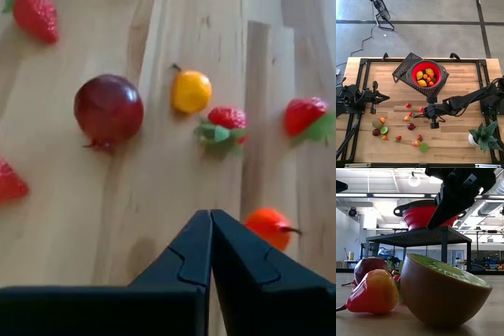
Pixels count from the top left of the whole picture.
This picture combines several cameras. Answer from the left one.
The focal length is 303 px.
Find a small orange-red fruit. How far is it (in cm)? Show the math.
Pixel: (268, 224)
Opposite edges: (252, 212), (290, 239)
Apparent span = √((290 - 252)² + (239 - 212)²) = 47 px
True span ≈ 2.9 cm
Distance = focal length × true span / apparent span = 303 × 2.9 / 47 = 18.7 cm
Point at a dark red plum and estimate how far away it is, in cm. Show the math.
Pixel: (108, 107)
Opposite edges: (93, 77), (123, 140)
Apparent span = √((123 - 93)² + (140 - 77)²) = 70 px
True span ≈ 4.5 cm
Distance = focal length × true span / apparent span = 303 × 4.5 / 70 = 19.5 cm
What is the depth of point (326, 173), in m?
0.238
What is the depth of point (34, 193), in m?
0.208
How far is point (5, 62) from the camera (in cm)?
23.8
